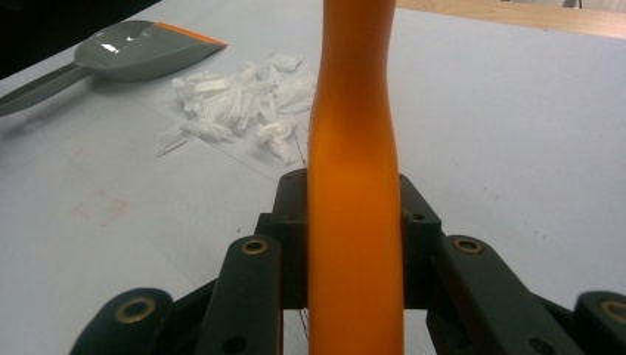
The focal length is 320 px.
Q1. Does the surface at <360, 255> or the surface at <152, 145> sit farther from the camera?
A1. The surface at <152, 145> is the more distant one.

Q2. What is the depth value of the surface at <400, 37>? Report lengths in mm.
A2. Around 362 millimetres.

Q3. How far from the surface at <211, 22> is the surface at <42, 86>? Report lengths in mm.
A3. It's about 230 millimetres.

